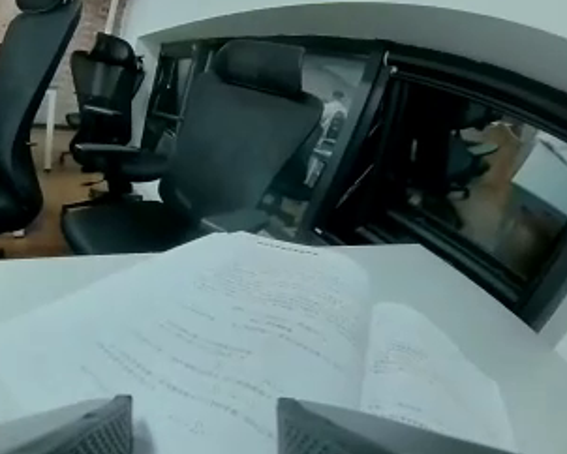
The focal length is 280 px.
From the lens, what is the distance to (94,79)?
1.31m

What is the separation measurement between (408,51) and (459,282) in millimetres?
887

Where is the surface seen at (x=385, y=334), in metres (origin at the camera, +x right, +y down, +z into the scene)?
(0.092, 0.091, 0.241)

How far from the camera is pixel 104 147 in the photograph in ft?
2.72

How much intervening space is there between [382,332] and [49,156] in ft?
9.42

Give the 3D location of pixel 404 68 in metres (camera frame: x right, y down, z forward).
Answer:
(0.480, -0.599, 1.043)

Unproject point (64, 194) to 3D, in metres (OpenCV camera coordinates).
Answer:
(-1.711, -0.317, 1.828)

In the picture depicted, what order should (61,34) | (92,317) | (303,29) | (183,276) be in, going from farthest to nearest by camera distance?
1. (303,29)
2. (61,34)
3. (183,276)
4. (92,317)

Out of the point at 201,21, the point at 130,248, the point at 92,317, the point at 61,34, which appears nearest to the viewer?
the point at 92,317

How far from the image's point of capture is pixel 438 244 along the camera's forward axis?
1.48m

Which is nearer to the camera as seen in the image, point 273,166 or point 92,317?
point 92,317

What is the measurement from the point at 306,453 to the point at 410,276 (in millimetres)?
429

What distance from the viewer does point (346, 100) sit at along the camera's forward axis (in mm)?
1304

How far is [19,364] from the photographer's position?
87 mm

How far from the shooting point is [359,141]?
3.946 feet

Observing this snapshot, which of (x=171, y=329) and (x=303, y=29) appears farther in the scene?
(x=303, y=29)

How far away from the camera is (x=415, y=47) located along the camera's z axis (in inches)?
39.06

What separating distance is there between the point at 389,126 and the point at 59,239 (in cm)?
190.2

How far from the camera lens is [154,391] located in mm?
110

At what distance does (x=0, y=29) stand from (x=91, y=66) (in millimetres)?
2705

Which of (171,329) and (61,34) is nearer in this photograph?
(171,329)

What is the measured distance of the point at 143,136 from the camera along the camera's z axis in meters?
2.81

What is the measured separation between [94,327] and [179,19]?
2.31 meters
